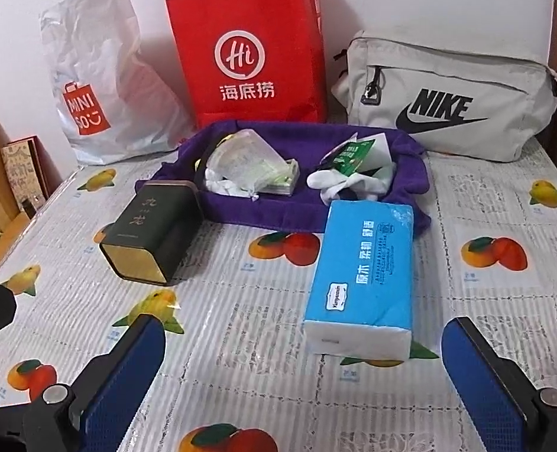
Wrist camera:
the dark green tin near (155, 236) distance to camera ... 37.8 cm
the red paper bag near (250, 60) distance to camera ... 53.6 cm
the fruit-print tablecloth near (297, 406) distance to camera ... 27.8 cm
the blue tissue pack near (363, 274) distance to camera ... 30.1 cm
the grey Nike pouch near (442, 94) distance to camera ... 47.7 cm
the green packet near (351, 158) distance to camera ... 43.5 cm
